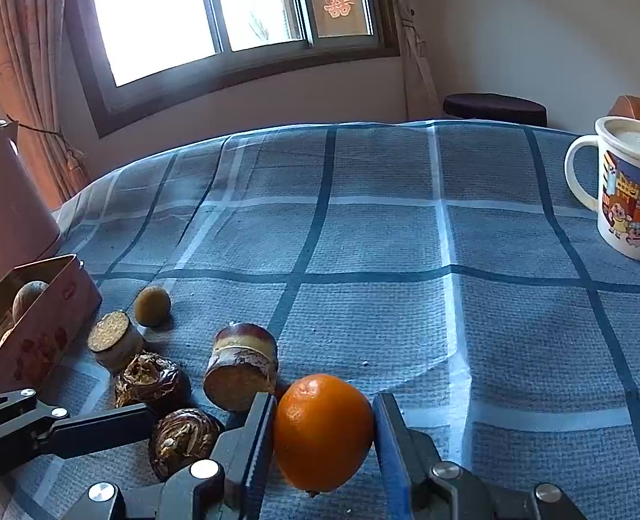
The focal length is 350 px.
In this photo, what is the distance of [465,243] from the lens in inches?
9.36

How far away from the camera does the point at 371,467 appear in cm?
12.1

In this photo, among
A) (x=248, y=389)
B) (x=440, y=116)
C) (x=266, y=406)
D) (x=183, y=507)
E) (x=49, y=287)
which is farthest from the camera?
(x=440, y=116)

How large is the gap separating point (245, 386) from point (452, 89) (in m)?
2.556

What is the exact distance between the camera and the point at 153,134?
1.134 m

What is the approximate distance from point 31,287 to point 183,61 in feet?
4.392

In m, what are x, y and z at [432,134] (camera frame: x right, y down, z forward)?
(0.110, -0.127, 0.321)

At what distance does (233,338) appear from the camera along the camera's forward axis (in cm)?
15.8

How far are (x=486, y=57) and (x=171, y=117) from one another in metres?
1.941

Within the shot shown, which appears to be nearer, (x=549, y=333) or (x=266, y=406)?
(x=266, y=406)

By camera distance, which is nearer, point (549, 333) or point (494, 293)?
point (549, 333)

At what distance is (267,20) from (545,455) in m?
1.857

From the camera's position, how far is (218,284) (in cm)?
24.9

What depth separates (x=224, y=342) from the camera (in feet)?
0.517

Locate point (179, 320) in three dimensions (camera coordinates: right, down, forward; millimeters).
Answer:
(-95, 39, 222)

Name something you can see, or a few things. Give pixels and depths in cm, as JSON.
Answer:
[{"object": "box", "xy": [33, 330], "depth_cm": 19.3}, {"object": "bench", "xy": [496, 109], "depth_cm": 156.4}]

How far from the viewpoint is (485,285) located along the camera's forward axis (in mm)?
196

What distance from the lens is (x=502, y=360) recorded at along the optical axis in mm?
149
